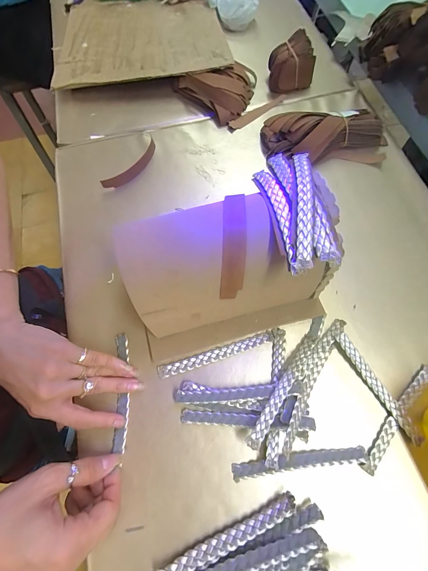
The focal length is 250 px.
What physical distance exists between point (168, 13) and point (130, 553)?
82.3cm

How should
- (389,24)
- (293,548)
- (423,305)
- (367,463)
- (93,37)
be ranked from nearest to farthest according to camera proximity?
(293,548) < (367,463) < (423,305) < (389,24) < (93,37)

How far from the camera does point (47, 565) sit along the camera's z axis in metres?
0.17

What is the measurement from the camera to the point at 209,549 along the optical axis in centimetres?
22.2

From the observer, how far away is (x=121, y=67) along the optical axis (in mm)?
421

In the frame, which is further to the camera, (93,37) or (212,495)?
(93,37)

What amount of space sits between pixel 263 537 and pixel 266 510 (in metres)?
0.02

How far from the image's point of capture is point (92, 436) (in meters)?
0.26

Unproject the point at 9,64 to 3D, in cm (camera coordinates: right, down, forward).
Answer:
(-58.1, -62.7, 70.3)

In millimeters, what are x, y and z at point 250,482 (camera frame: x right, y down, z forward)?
(37, 201, 252)

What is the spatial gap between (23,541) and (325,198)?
0.35 meters

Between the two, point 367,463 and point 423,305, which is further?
point 423,305

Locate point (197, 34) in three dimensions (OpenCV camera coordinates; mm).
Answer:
(-30, -445, 438)

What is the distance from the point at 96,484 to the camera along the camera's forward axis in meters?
0.23

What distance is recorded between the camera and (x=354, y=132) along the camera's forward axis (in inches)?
13.81

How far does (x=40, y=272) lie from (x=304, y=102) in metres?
0.50

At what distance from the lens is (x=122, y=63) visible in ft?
1.40

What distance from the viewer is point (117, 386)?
0.862ft

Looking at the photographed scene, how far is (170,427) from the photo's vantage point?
0.27 meters

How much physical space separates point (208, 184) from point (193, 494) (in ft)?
1.23

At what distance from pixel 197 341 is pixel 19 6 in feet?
3.26

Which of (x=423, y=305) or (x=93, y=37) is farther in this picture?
(x=93, y=37)

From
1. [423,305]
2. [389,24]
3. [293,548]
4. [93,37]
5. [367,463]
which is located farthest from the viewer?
[93,37]
